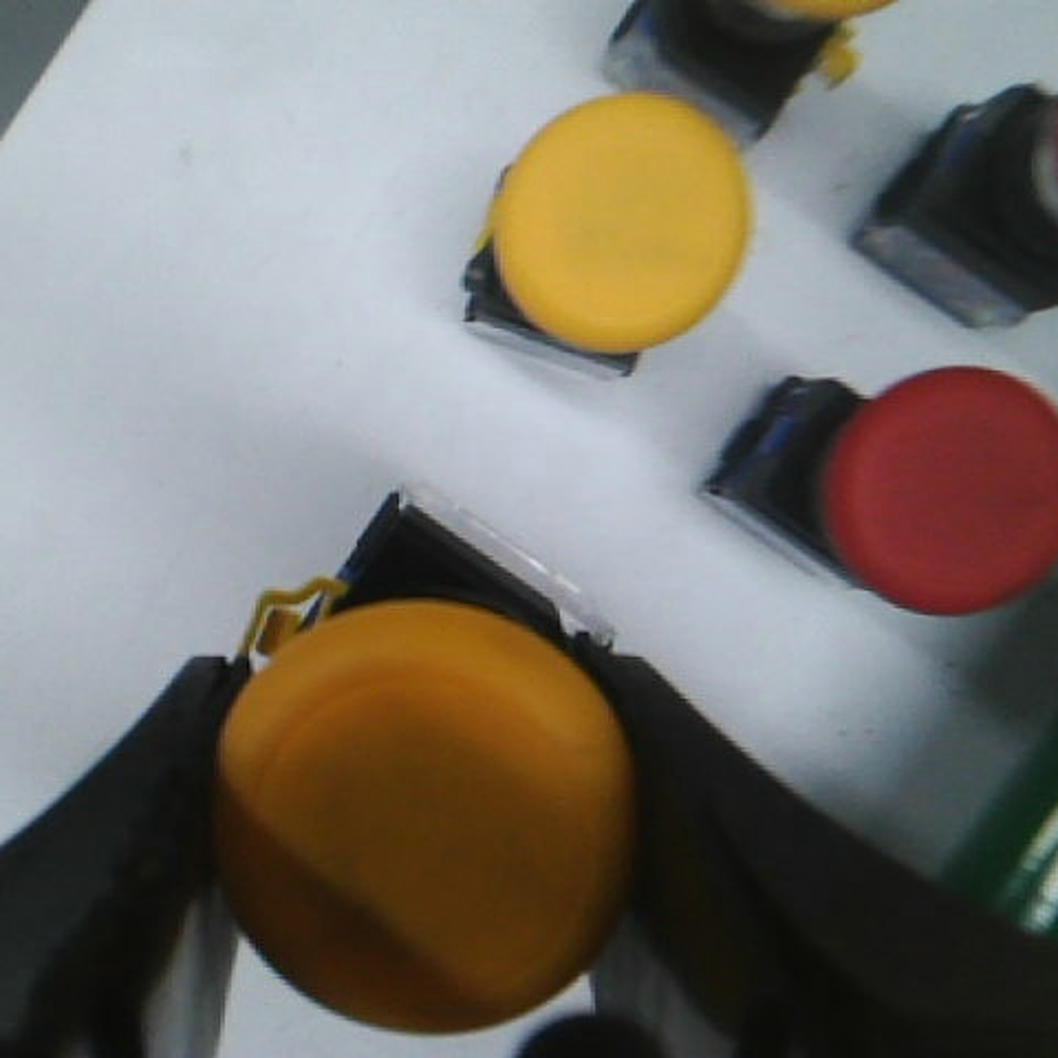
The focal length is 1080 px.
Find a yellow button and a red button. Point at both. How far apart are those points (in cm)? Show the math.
Yellow button: at (622, 203), depth ≈ 16.1 cm
Red button: at (951, 479), depth ≈ 16.3 cm
Offset across the image ≈ 6.4 cm
Depth offset = 16.3 - 16.1 = 0.2 cm
Straight-line distance = sqrt(offset across the image^2 + depth offset^2) = sqrt(6.4^2 + 0.2^2) = 6.4 cm
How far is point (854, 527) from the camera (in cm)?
16.4
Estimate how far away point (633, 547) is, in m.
0.24
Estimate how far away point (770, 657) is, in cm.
23.9
